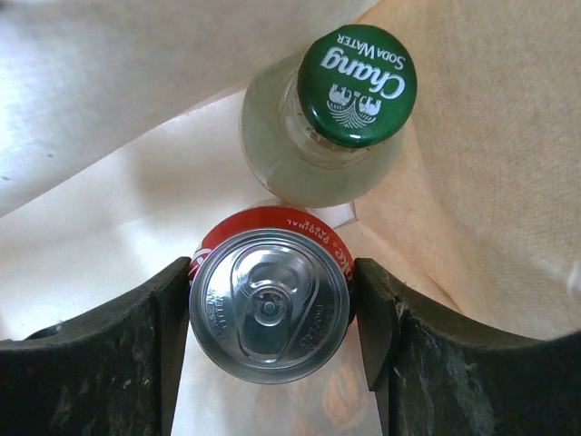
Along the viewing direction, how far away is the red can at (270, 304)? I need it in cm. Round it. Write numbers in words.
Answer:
twelve centimetres
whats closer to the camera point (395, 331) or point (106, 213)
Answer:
point (395, 331)
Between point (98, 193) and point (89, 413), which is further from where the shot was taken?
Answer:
point (98, 193)
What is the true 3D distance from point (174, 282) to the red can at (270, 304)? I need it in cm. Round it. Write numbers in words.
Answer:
three centimetres
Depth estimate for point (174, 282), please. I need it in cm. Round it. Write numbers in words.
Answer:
eleven centimetres
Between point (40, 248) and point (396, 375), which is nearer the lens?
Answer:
point (396, 375)
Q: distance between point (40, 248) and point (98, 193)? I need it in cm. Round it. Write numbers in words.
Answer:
six centimetres
